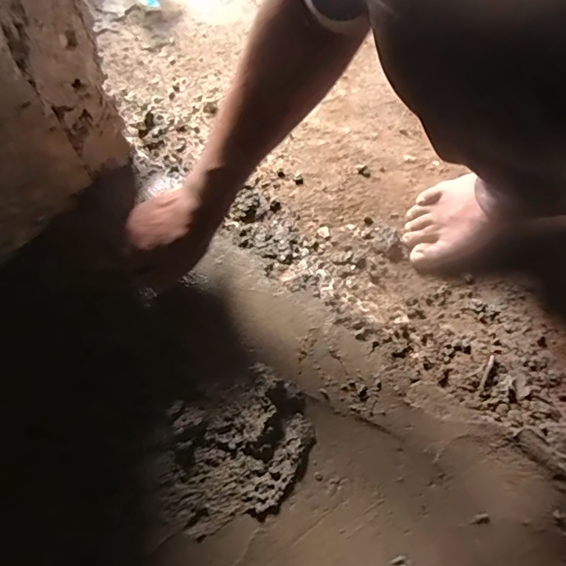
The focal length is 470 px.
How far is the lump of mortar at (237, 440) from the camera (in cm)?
49.3
